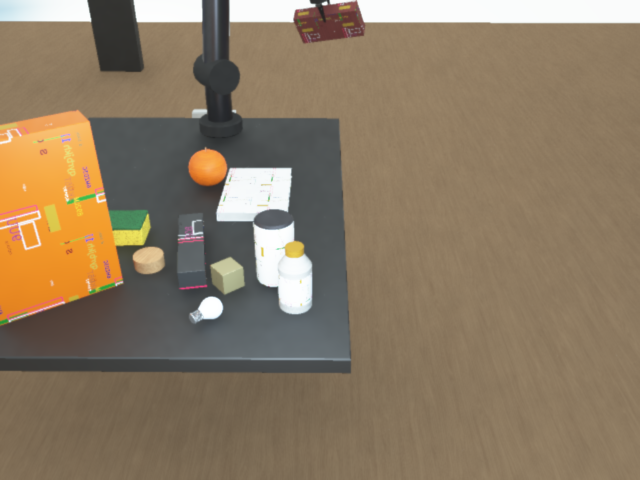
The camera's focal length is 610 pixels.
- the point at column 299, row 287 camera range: 37.9 inches.
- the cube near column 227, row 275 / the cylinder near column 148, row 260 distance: 6.4 inches.
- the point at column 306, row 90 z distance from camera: 149.8 inches.
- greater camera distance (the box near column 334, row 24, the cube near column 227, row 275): The box.
